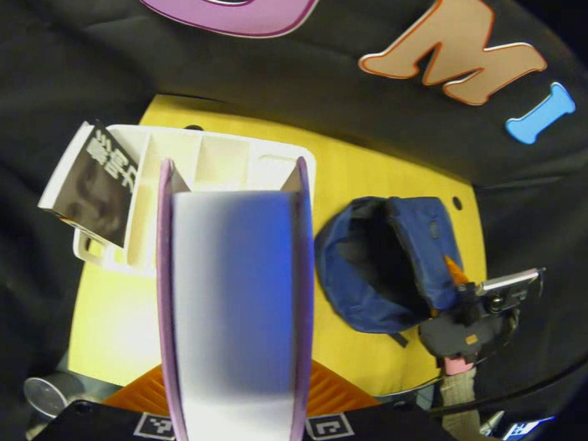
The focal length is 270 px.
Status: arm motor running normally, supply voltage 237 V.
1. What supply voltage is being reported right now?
237 V
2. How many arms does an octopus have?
An octopus has eight arms.
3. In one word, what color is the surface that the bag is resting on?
Yellow
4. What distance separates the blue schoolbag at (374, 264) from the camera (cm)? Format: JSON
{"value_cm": 57.5}
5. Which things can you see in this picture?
I can see a dark blue bag, a white plastic bin, a book with a face on its cover, a large white object with pinkish edges, colorful letters and gripper fingers.
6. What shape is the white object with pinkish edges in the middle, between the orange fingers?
A long rectangular block
